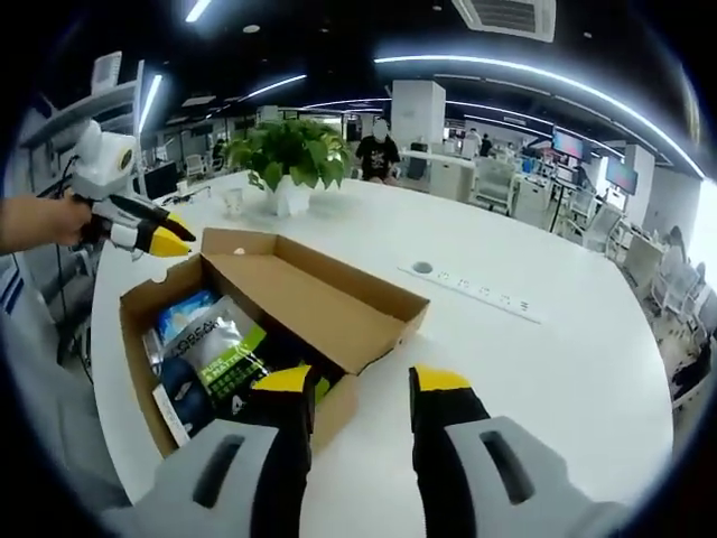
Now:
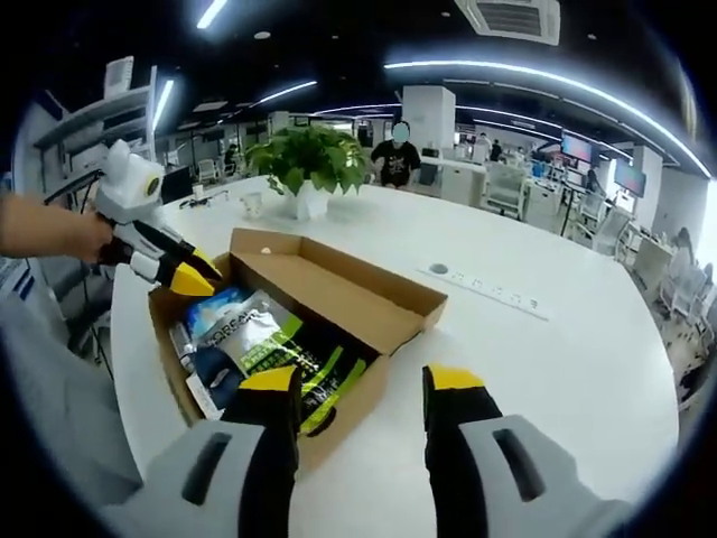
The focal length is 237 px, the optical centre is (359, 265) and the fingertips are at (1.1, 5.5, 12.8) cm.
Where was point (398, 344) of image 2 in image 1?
[366, 363]
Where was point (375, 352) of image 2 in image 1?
[341, 370]
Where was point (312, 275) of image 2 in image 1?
[286, 277]
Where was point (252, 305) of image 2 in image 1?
[218, 312]
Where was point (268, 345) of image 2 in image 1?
[230, 358]
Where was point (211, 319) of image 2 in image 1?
[181, 325]
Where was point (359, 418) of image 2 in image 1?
[330, 436]
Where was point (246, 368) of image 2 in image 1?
[207, 382]
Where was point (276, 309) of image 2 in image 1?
[240, 318]
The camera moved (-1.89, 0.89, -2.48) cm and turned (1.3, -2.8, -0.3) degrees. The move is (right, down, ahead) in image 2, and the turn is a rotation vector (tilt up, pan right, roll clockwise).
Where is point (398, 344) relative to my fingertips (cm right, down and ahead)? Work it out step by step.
In image 1: (366, 363)
Lens distortion: small
Corrected for the turn = (366, 363) rotated by (-1.3, 2.8, 0.3) degrees = (377, 370)
Parallax in y = 370 - 344 = 26 px
Pixels from centre = 370 - 265 = 105 px
Depth = (focal length * move down - pixels from centre * move ahead) / parallax = (237 * 0.89 - 105 * (-2.48)) / 26 = (210.93 - (-260.4)) / 26 = 471.33 / 26 = 18.1 cm
Right of the camera: about 3.1 cm
Down from the camera: about 6.4 cm
From the fingertips = (right, down, depth) - fingertips = (3.1, 6.4, 18.1) - (1.1, 5.5, 12.8) = (2.0, 0.9, 5.3) cm
Between the fingers? no
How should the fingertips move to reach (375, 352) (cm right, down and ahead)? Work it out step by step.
In image 1: (341, 370)
Lens distortion: too large to triangulate
Estimated depth: about 18.3 cm
Right of the camera: about 1.3 cm
Down from the camera: about 7.1 cm
From the fingertips = (right, down, depth) - fingertips = (1.3, 7.1, 18.3) - (1.1, 5.5, 12.8) = (0.2, 1.6, 5.5) cm
Between the fingers? no
